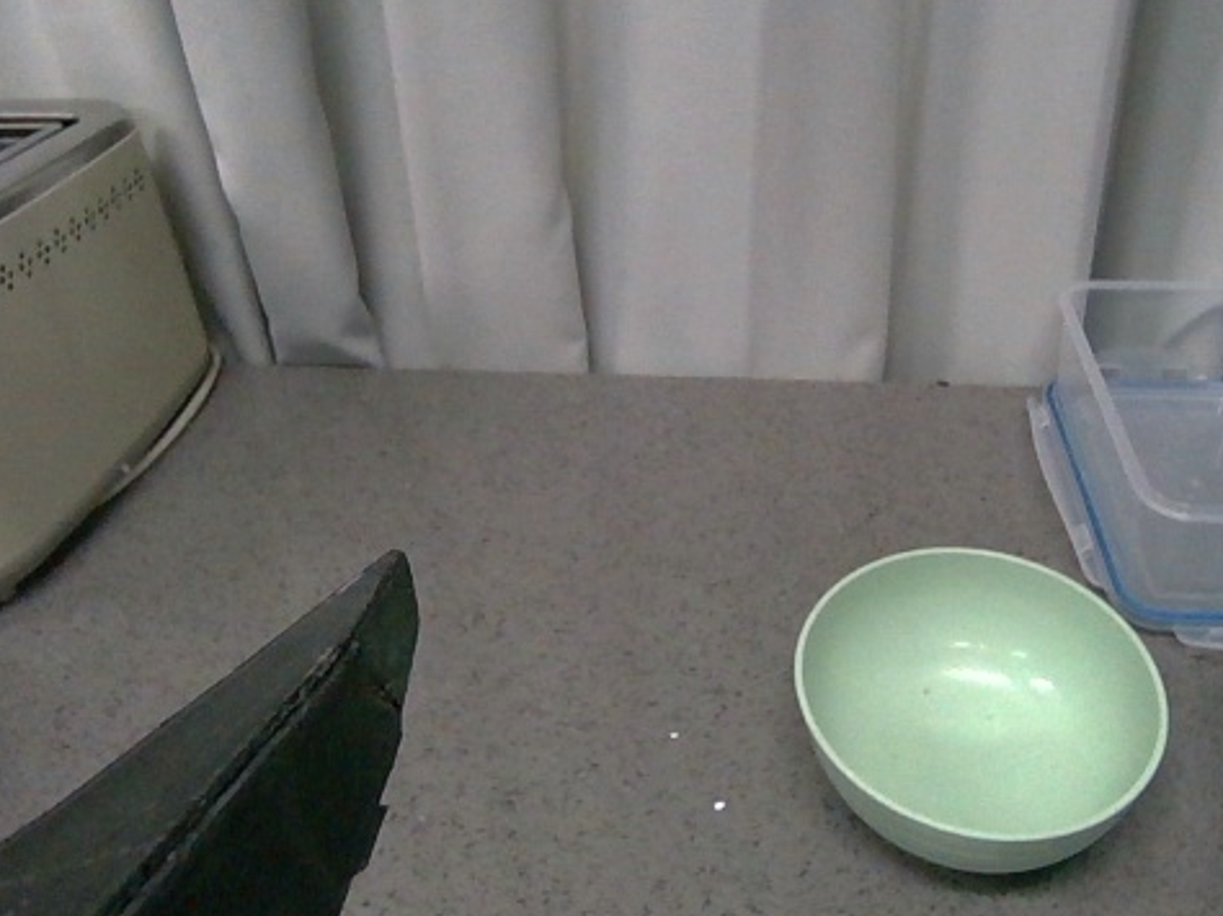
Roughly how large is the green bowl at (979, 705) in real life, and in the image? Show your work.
Actual size ≈ 13.4 cm
Opposite edges: (849, 577), (1104, 832)
Apparent size = √((1104 - 849)² + (832 - 577)²) = 361 px
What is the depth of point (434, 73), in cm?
57.3
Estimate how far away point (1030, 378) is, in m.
0.663
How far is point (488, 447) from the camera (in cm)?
60.4
